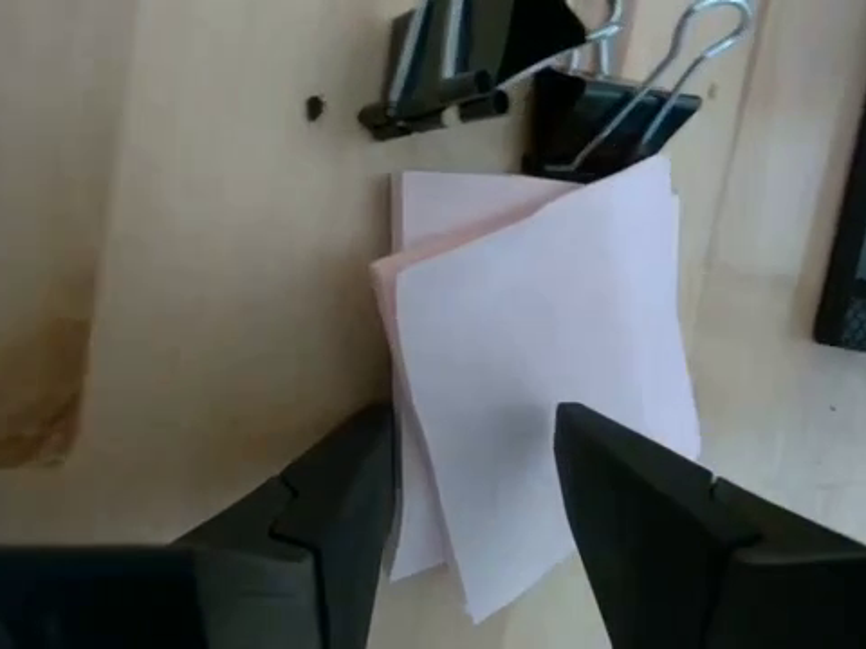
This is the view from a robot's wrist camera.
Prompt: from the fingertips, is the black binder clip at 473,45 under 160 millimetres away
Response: yes

